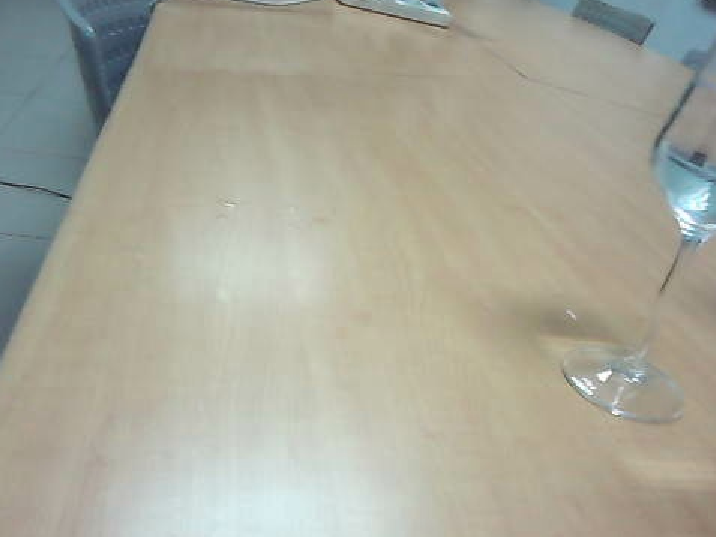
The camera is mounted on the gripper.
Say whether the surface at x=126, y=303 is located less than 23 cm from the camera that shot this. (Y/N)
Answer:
N
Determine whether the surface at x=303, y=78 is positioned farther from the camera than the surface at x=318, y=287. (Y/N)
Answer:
Y
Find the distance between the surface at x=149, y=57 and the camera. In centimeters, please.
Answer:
89.3 cm
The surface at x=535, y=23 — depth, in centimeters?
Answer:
224.8 cm
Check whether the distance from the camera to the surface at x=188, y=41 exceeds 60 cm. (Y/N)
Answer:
Y
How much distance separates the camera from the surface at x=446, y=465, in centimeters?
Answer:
32.5 cm
